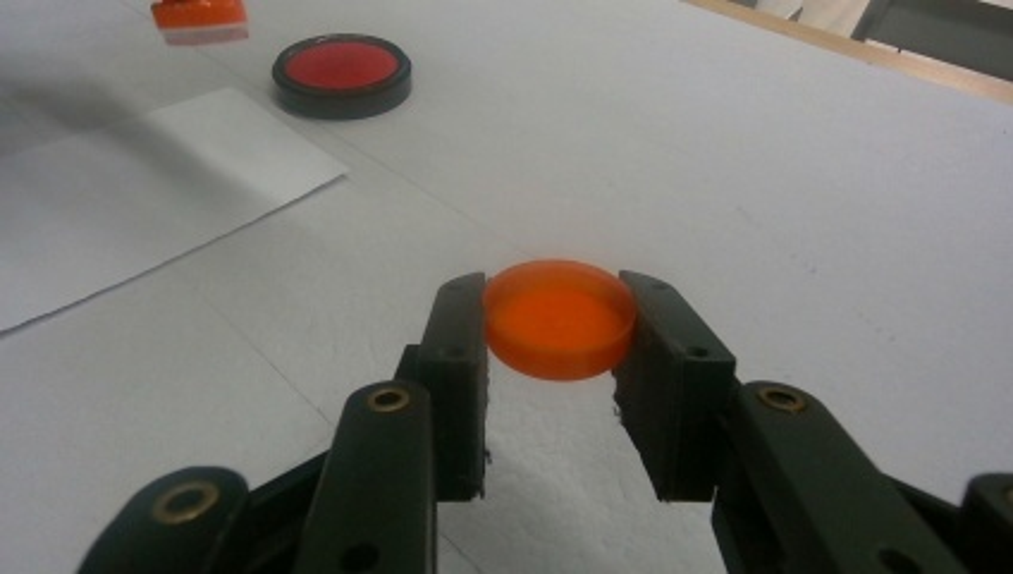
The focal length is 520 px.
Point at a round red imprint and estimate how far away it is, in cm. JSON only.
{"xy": [340, 65], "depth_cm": 26.2}
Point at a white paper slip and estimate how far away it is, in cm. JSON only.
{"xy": [132, 192], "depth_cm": 20.4}
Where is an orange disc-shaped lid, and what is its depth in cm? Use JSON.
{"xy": [560, 307], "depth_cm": 8.2}
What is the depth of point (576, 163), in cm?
23.8
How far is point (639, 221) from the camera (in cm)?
21.3
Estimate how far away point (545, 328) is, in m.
0.08
